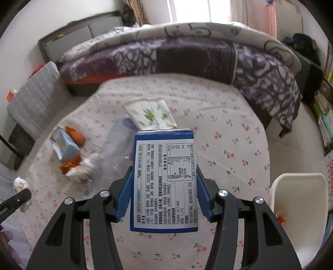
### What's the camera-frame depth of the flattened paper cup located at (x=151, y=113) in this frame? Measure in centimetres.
22.2 cm.

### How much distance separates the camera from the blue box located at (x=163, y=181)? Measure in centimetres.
10.2 cm.

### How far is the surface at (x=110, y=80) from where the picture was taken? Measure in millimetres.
454 mm.

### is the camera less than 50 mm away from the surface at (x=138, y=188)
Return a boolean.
False

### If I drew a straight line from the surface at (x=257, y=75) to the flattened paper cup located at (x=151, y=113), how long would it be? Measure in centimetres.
34.0 cm.

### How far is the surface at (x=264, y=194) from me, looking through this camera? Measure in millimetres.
136 mm.

